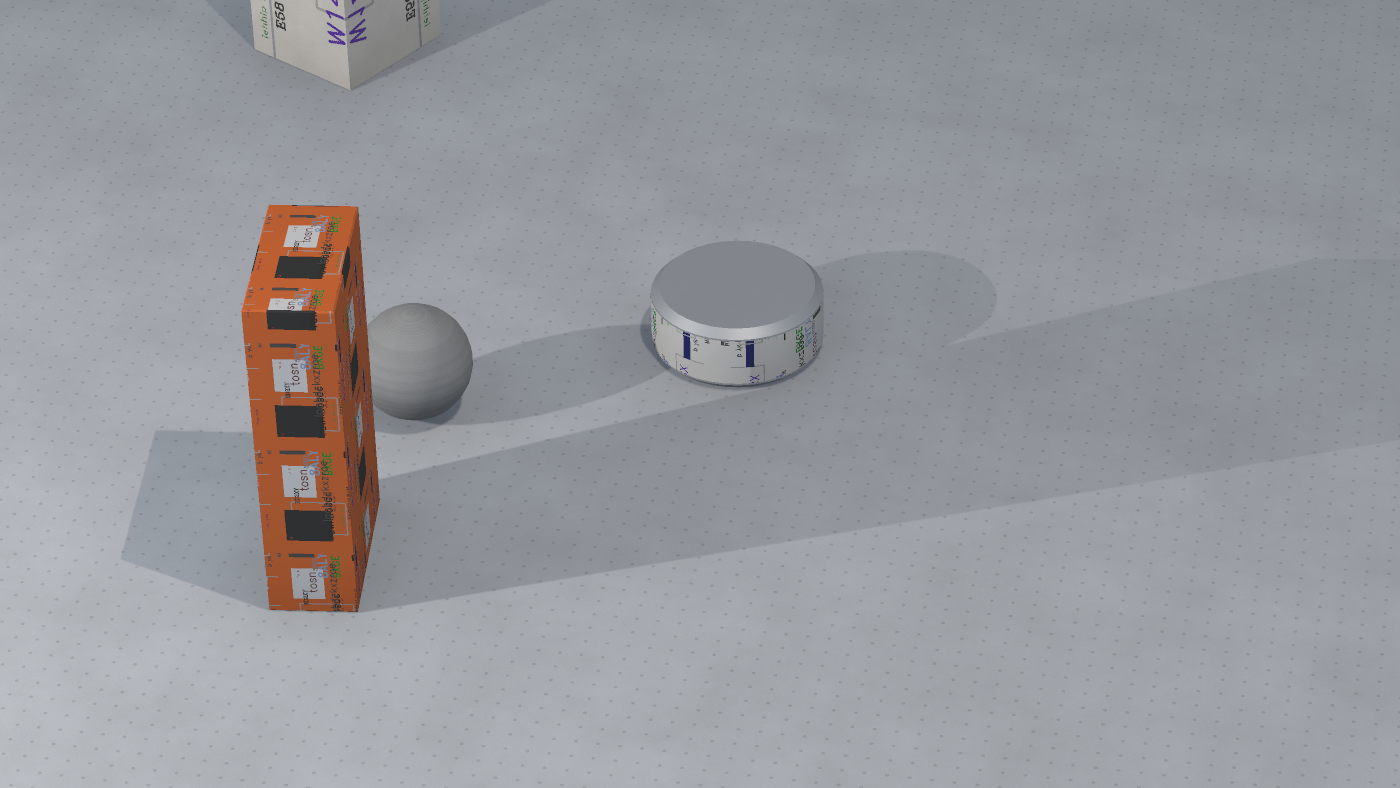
**Camera-to-ball @ 417,361 range? I need it in feet. Leave out the unit.**
6.6

**Which one is farther, camera-wise: the box @ 312,406 or pixel 136,79?**
pixel 136,79

**How far does the can @ 737,313 lie from the point of view of this shot? I need it in feet. Leave out the unit.**
6.7

**How far from the box @ 312,406 is the can @ 737,313? I need it in feet. Leave out the unit.**
0.9

**How far away from the viewer does pixel 775,253 sit? I need it in feet. Leave out the unit.**
6.9

**Less than 3 ft between the lens and pixel 1294,129? Return a boolean.**
false

**Please verify whether the lens is less than 10 ft from pixel 705,311. Return a boolean.**
true

